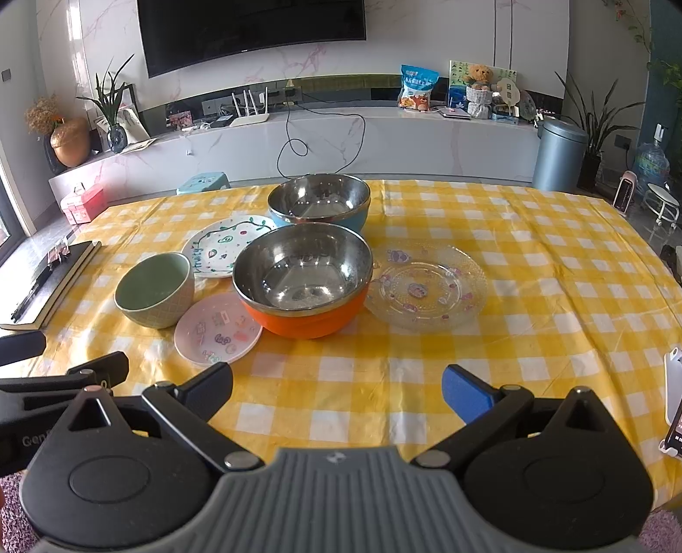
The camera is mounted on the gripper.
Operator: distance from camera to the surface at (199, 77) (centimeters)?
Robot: approx. 143.9 cm
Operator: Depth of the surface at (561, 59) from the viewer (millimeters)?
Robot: approx. 1207 mm
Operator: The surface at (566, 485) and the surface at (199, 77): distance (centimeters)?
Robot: approx. 199.1 cm
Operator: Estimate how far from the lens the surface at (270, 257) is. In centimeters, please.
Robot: approx. 32.0 cm
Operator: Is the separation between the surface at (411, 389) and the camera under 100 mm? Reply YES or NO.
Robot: NO
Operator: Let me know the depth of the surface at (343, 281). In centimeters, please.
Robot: approx. 31.3 cm
